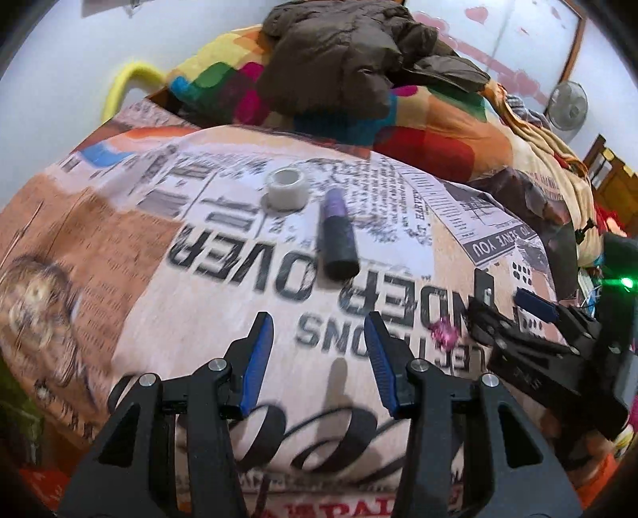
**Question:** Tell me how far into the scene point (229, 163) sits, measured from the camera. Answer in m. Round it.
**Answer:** 0.25 metres.

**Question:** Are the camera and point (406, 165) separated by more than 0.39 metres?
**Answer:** No.

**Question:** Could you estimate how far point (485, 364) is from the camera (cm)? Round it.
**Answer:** 15 centimetres.

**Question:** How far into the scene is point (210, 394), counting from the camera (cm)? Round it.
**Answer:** 6 centimetres.

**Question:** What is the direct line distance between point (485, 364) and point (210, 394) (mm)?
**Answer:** 198 millimetres.

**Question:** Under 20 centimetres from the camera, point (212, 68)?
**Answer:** No.

